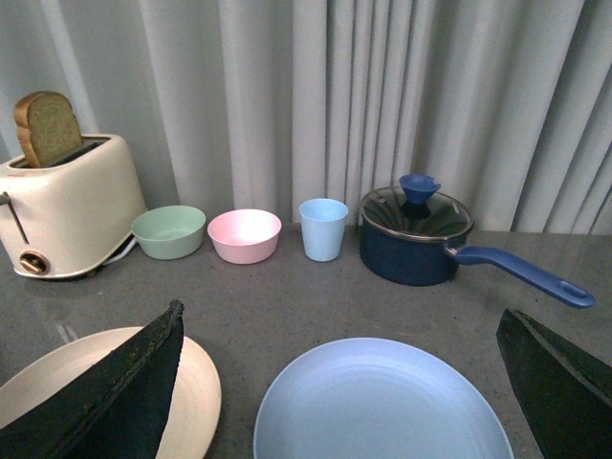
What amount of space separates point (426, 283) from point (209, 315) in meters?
0.309

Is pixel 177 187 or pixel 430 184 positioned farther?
pixel 177 187

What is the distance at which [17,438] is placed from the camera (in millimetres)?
58

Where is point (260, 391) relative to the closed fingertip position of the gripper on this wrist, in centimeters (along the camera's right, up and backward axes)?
(-5.7, -14.4, -30.2)

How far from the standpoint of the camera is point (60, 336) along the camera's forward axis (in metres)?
0.465

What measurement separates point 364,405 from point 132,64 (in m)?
0.604

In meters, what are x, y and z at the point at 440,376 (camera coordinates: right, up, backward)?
(0.141, -0.149, -0.398)

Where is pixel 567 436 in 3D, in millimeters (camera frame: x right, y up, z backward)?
(54, -42, -78)

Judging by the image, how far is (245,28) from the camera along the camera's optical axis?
0.540 metres

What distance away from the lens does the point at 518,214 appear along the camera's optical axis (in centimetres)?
71.7

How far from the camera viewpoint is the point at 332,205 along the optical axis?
62.4 centimetres

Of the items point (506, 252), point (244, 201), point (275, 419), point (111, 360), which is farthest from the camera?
point (244, 201)

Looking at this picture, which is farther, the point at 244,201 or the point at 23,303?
the point at 244,201

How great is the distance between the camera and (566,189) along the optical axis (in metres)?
0.672

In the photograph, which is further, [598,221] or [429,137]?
[598,221]

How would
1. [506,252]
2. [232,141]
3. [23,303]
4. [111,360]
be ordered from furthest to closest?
[232,141], [23,303], [506,252], [111,360]

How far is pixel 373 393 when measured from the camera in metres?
0.392

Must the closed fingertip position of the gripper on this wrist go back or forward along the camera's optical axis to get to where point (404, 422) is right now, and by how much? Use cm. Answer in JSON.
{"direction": "forward", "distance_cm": 26.6}

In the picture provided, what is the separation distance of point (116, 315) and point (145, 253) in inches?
5.53

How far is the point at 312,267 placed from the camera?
1.954 feet

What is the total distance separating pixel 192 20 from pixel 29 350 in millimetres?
500

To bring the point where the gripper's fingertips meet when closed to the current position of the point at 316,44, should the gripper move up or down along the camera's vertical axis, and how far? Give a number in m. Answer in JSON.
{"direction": "up", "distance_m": 0.291}

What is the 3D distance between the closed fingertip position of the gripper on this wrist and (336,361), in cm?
33.3

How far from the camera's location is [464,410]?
368 mm

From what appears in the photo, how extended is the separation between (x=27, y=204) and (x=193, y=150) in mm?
266

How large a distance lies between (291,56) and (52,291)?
494 millimetres

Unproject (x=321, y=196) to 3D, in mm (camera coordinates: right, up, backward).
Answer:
(27, 68, -689)
